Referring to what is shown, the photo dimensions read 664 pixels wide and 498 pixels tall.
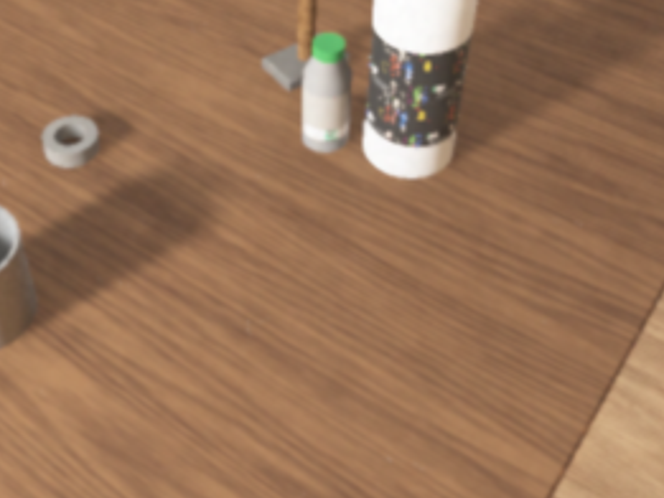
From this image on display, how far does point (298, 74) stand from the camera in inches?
41.96

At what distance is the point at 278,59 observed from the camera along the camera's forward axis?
1081mm

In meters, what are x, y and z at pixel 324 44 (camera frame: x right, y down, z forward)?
(-0.007, -0.191, 0.934)

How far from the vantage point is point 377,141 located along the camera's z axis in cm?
97.9

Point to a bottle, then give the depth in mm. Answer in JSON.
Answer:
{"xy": [326, 95], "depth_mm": 956}

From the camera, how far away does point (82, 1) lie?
1.163 meters

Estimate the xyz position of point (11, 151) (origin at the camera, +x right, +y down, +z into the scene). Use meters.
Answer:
(-0.322, -0.098, 0.998)

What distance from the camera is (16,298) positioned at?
2.712 ft

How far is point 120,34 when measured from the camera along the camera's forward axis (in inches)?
44.28

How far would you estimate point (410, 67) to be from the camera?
0.891 metres

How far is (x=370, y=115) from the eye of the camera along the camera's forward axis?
0.972 metres
